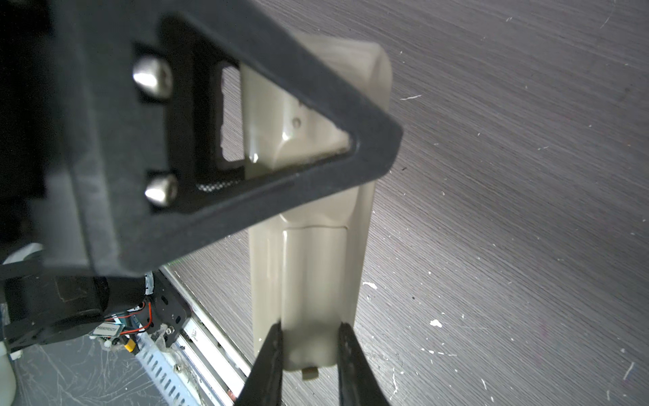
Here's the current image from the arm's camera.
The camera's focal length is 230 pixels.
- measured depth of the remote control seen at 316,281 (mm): 84
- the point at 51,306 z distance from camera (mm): 229
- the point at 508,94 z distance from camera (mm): 244
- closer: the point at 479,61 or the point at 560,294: point at 560,294
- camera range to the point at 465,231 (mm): 244
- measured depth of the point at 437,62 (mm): 267
